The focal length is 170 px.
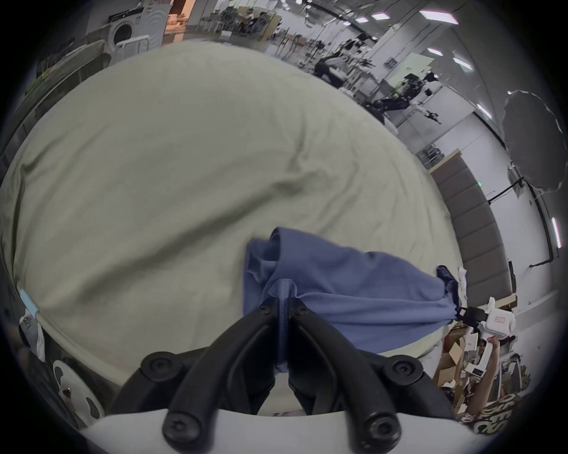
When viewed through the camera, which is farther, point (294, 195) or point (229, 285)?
point (294, 195)

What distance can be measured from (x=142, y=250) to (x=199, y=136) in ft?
0.478

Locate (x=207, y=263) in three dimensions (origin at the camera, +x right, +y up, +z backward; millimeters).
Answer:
(-62, -29, -127)

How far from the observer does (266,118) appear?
9.39 inches

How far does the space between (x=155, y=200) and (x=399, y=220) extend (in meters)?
0.407

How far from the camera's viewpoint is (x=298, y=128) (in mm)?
266

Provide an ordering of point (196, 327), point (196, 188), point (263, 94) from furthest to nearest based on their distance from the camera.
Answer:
point (263, 94) > point (196, 188) > point (196, 327)

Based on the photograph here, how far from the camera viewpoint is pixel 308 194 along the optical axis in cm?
20.2

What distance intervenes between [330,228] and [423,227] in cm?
40.0

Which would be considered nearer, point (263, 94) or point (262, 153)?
point (262, 153)

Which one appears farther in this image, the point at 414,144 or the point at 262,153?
the point at 414,144

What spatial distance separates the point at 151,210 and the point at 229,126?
0.494 feet

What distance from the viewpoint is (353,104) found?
0.653 meters

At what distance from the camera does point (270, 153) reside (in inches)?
7.95

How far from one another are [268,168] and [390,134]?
100.8 cm

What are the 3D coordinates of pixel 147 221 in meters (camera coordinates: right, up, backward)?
(-0.115, 0.006, -0.111)

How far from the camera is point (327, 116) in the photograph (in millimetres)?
364

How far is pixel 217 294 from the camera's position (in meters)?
0.121

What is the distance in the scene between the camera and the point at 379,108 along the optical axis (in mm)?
1815

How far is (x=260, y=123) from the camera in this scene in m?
0.224

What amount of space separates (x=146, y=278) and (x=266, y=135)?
0.735 feet

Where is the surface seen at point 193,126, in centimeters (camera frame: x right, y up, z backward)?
(-11.6, 13.1, -17.0)

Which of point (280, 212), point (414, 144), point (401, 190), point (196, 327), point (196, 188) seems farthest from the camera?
point (414, 144)
